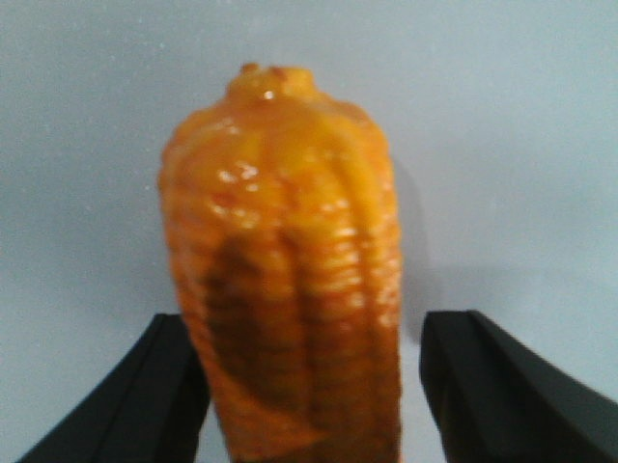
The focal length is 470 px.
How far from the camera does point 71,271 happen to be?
0.412 ft

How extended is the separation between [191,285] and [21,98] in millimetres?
67

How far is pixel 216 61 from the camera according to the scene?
0.11 meters

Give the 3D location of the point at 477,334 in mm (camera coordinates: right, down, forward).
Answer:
(35, 23, 98)

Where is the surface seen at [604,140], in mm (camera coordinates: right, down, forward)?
(67, -18, 108)

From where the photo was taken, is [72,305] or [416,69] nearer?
[416,69]

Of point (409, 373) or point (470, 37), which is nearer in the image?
point (470, 37)

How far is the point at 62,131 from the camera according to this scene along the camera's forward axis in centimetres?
11.4

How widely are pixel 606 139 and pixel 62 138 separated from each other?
0.13 metres

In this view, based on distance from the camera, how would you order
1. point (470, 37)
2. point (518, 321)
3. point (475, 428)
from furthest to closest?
point (518, 321)
point (470, 37)
point (475, 428)

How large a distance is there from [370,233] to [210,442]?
94mm

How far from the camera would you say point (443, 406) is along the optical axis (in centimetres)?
9.7

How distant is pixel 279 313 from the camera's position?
0.264 feet

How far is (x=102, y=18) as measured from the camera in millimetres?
105

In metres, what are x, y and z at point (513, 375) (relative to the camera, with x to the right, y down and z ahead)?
(0.036, 0.027, 0.083)

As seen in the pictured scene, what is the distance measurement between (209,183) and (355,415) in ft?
0.16

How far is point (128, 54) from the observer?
0.11 m

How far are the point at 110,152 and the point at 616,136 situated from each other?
0.383ft

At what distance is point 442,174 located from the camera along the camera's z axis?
112mm

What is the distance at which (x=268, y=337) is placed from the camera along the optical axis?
0.268 feet

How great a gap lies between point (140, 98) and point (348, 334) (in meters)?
0.07

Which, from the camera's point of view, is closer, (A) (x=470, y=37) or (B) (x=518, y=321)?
(A) (x=470, y=37)

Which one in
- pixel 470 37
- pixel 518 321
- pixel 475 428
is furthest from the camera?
pixel 518 321
